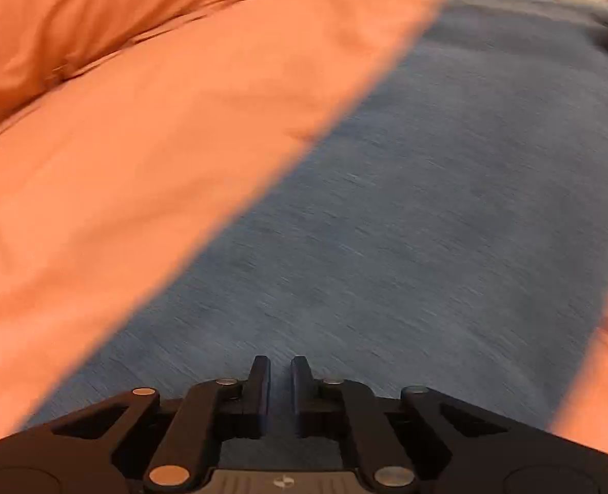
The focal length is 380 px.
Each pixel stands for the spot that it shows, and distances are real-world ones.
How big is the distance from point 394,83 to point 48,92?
15.41 inches

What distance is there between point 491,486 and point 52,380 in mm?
206

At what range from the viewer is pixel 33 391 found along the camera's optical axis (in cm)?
15.9

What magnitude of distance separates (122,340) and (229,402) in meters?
0.107

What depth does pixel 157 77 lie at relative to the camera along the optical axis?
13.07 inches

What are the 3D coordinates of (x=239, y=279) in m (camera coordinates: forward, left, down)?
(0.191, 0.033, 0.016)

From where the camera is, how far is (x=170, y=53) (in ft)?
1.191

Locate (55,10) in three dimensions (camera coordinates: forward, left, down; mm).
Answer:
(316, 293, -292)

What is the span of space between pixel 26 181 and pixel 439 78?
36.5 cm

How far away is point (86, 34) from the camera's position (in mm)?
359

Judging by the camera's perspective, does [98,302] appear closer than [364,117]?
Yes

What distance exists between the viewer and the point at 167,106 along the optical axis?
296 millimetres

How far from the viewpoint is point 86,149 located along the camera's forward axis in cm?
27.5

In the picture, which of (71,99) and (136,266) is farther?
(71,99)

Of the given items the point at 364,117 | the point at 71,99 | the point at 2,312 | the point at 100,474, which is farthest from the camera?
the point at 71,99

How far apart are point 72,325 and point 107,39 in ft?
1.273

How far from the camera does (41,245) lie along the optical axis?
0.718ft

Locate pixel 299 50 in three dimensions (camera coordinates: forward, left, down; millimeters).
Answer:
(340, 3, -195)

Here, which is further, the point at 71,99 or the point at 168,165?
the point at 71,99

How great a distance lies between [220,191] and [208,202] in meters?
0.012

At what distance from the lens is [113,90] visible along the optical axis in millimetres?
328

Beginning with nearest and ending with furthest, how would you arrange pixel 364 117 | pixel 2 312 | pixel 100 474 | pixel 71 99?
1. pixel 100 474
2. pixel 2 312
3. pixel 364 117
4. pixel 71 99

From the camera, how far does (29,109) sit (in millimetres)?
338
